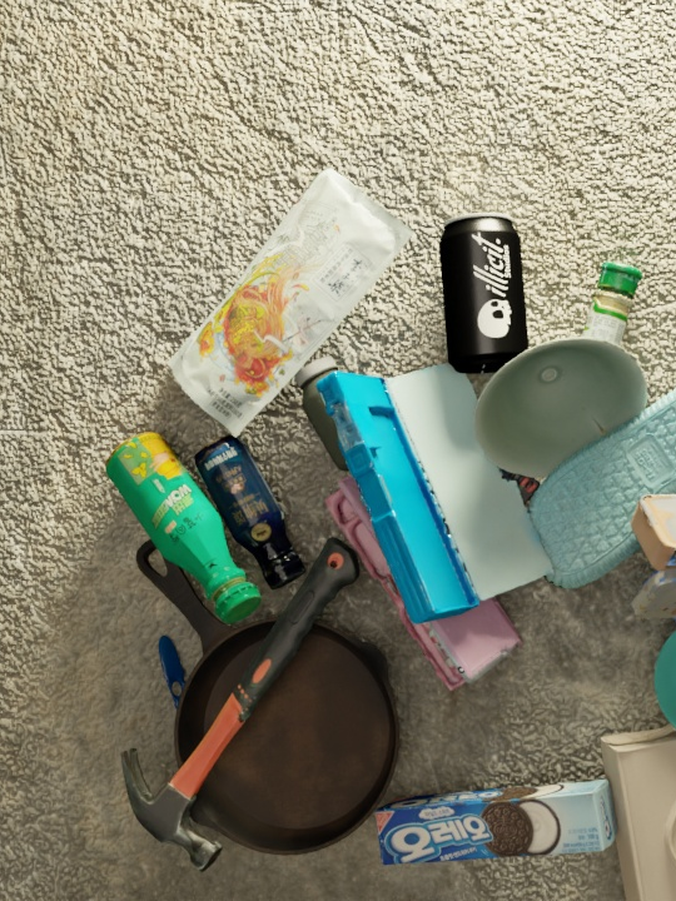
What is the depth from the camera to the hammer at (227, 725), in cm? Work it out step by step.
Edges: (330, 538), (174, 845)
Physical size parallel to the image plane ~ 33.4 cm
Size in the image = sqrt((330 - 174)**2 + (845 - 538)**2) = 344 px
Focal length ~ 1150 px
Distance = focal length * physical size / size in the image = 1150 * 33.4 / 344 = 111.7 cm
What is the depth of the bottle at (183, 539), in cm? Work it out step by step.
Edges: (124, 441), (248, 616)
Physical size parallel to the image plane ~ 21.2 cm
Size in the image = sqrt((248 - 124)**2 + (616 - 441)**2) = 214 px
Distance = focal length * physical size / size in the image = 1150 * 21.2 / 214 = 113.9 cm
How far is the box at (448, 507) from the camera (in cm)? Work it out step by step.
Edges: (345, 371), (447, 617)
Physical size parallel to the image plane ~ 25.5 cm
Size in the image = sqrt((447 - 345)**2 + (617 - 371)**2) = 266 px
Distance = focal length * physical size / size in the image = 1150 * 25.5 / 266 = 110.2 cm
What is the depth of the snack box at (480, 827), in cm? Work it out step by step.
Edges: (377, 835), (613, 815)
Physical size parallel to the image plane ~ 22.5 cm
Size in the image = sqrt((613 - 377)**2 + (835 - 815)**2) = 237 px
Distance = focal length * physical size / size in the image = 1150 * 22.5 / 237 = 109.2 cm
